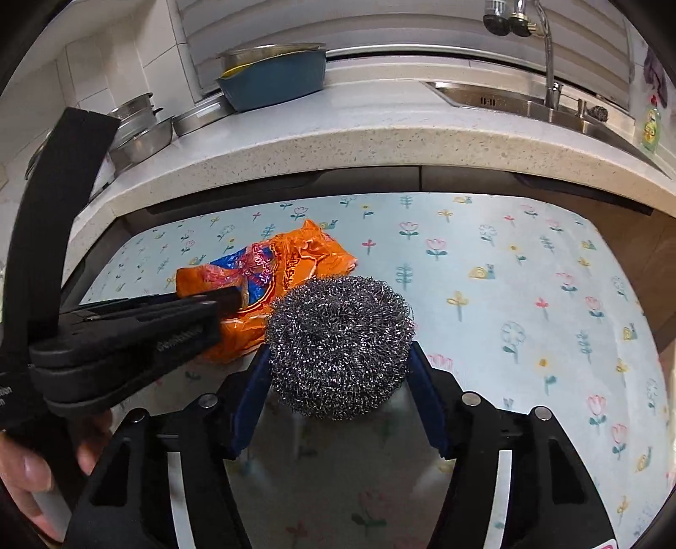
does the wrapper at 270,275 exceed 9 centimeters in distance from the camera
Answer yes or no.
Yes
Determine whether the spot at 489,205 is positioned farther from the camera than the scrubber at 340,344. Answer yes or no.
Yes
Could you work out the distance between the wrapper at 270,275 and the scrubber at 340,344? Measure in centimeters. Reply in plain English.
The direct distance between the wrapper at 270,275 and the scrubber at 340,344 works out to 8.5 centimeters.
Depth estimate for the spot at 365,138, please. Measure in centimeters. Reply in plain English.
Looking through the camera, the spot at 365,138 is about 21.9 centimeters away.
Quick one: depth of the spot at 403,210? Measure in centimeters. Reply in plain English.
The z-distance from the camera to the spot at 403,210 is 22.6 centimeters.
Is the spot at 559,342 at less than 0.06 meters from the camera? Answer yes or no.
No
